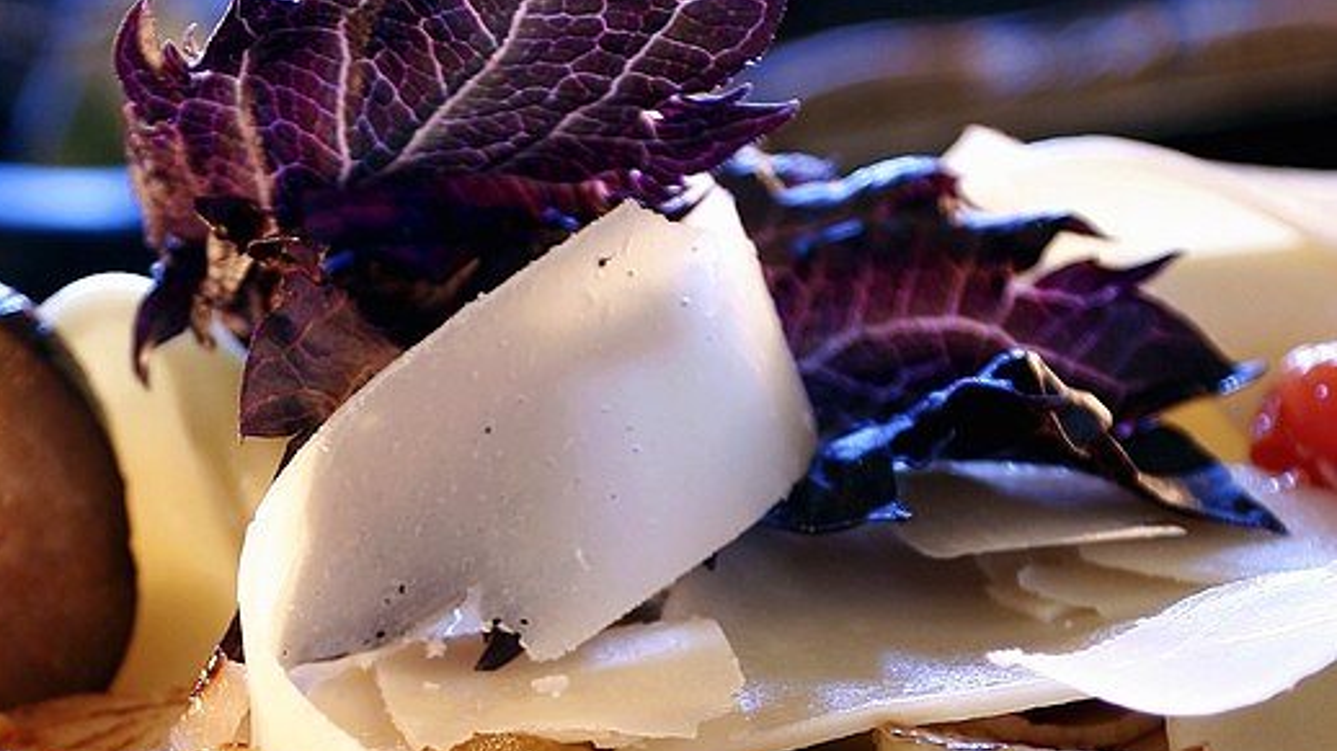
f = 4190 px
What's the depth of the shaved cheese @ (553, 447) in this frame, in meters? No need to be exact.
It's 0.26 meters away.
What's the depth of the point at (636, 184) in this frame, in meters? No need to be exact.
It's 0.27 meters away.
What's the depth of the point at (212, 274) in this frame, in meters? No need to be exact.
It's 0.28 meters away.
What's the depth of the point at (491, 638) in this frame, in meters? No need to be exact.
It's 0.26 meters away.
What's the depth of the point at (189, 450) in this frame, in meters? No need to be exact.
It's 0.29 meters away.
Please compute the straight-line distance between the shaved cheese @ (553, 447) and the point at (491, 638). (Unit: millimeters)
Close to 13 millimeters.
